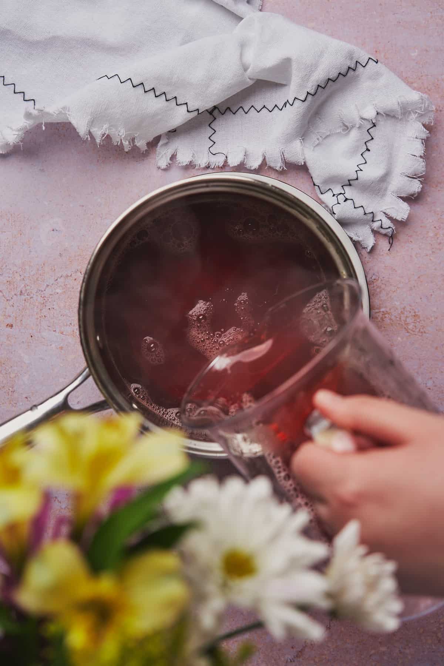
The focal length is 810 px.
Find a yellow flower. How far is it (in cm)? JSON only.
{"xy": [101, 457], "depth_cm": 28.0}
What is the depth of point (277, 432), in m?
0.386
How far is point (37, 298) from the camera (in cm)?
55.3
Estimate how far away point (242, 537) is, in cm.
29.1
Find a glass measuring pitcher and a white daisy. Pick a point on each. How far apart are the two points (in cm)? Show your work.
Glass measuring pitcher: pixel (291, 377), depth ≈ 40.2 cm
White daisy: pixel (249, 555), depth ≈ 29.2 cm
Offset in the image plane ≈ 6.3 cm
Depth offset = 40.2 - 29.2 = 11.0 cm
Distance = √(offset in the image plane² + depth offset²) = √(6.3² + 11.0²) = 12.7 cm
